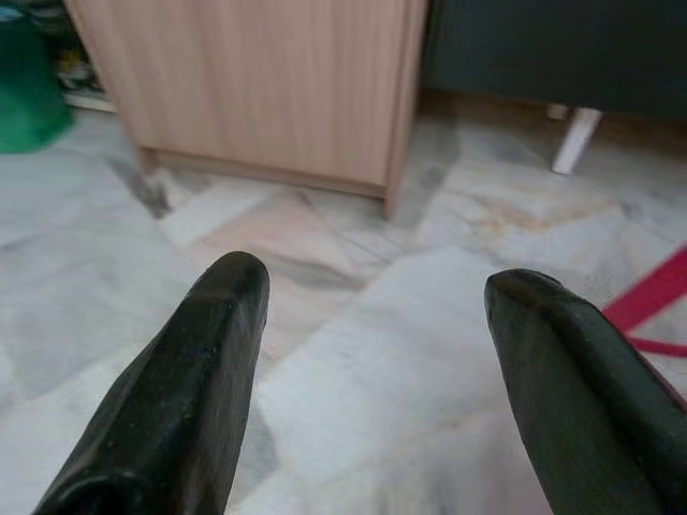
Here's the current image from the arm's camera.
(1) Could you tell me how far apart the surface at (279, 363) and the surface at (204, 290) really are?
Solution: 64.0 cm
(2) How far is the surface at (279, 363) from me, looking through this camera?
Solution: 69.3 cm
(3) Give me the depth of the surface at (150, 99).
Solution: 80.4 cm
